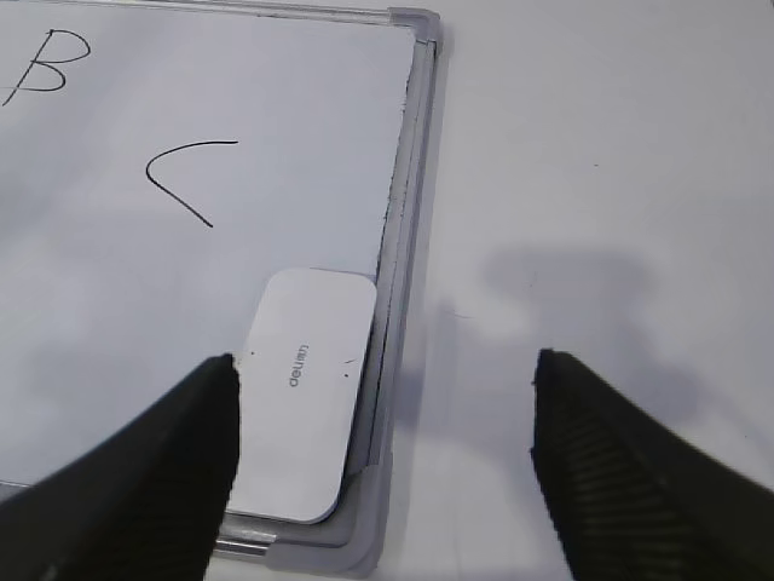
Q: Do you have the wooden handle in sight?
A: no
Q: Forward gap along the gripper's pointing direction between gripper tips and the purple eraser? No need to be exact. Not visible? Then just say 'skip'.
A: skip
